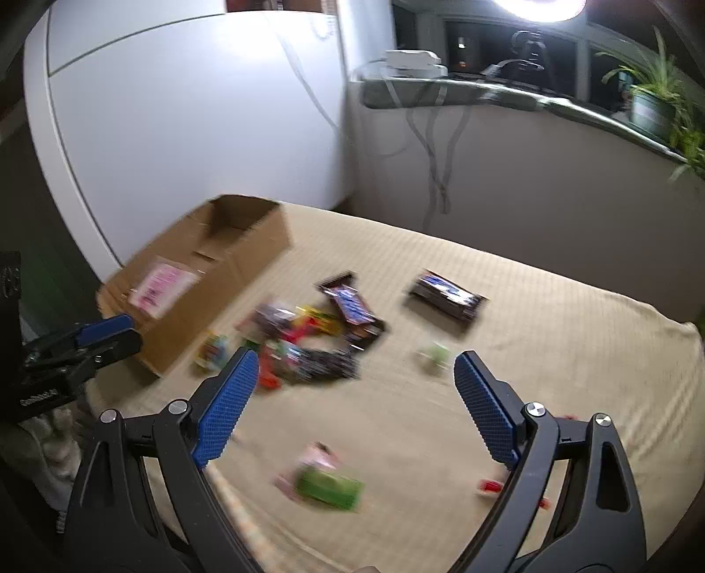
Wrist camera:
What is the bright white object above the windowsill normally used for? Lighting up the area
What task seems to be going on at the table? Sorting or packing wrapped snacks
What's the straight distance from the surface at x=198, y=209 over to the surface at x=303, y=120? 30.2 centimeters
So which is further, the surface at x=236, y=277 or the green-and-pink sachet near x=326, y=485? The surface at x=236, y=277
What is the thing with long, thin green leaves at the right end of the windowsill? A potted plant
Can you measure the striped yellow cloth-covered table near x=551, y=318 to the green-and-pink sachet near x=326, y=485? 26.1 centimeters
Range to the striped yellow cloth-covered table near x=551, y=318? 22.8 centimeters
